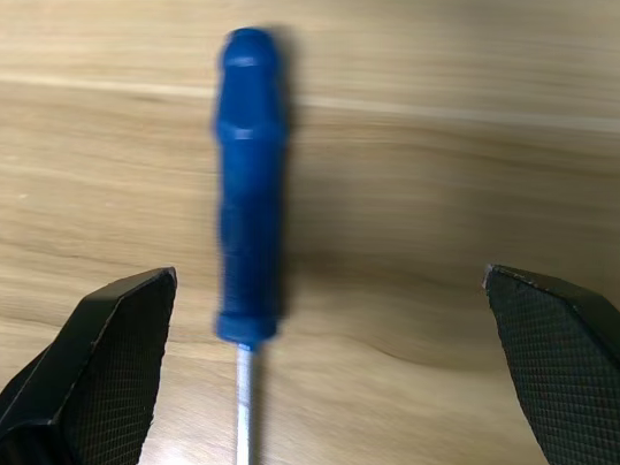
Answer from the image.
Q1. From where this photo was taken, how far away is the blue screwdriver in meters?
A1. 0.136

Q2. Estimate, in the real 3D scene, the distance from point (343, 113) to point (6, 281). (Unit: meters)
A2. 0.123

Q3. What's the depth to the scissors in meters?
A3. no scissors visible

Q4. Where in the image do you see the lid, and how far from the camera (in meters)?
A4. not visible

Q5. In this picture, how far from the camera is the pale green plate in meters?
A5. no pale green plate in view

